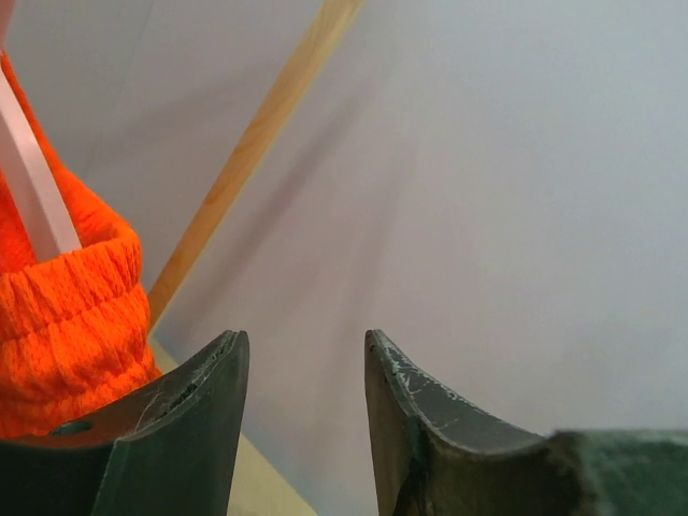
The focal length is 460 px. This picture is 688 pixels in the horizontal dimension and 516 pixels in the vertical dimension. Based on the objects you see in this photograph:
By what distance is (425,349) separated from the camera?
0.61m

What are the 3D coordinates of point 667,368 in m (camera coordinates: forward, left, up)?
(0.518, -0.359, -0.122)

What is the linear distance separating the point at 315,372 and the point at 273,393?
0.08m

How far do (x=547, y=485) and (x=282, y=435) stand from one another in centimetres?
73.0

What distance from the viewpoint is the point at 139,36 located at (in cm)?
65.1

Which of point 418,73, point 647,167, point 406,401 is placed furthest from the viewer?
point 418,73

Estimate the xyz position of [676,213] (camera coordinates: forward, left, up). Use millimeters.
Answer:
(487, -345, 46)

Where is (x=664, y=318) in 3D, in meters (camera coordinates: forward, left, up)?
(0.510, -0.350, -0.066)

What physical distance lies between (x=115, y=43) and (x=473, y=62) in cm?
50.9

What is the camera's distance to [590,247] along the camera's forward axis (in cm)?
52.0

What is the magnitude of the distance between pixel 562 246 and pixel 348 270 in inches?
10.23

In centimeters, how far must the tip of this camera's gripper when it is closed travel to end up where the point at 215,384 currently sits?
5.1

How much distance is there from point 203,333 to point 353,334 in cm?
25.0

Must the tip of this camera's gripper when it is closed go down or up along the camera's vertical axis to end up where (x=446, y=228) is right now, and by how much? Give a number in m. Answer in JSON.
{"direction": "up", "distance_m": 0.062}

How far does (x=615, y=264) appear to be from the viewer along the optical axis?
20.29 inches

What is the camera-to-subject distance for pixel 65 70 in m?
0.70

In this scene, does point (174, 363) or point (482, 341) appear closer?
point (482, 341)

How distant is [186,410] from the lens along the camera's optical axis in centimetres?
8.2

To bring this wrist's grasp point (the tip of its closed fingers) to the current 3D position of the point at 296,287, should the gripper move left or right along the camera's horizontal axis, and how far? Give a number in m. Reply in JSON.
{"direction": "left", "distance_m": 0.056}

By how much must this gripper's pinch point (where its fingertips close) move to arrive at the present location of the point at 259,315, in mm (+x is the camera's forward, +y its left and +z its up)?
(534, 113, -59)

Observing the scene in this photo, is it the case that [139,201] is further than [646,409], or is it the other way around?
[139,201]

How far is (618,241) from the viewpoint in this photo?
20.07 inches

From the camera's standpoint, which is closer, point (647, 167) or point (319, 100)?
point (647, 167)

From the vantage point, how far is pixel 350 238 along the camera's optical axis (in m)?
0.61

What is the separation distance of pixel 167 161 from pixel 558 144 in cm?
52.6

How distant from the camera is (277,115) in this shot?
0.38 m

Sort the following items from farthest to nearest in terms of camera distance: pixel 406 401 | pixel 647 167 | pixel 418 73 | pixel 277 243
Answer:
pixel 277 243
pixel 418 73
pixel 647 167
pixel 406 401
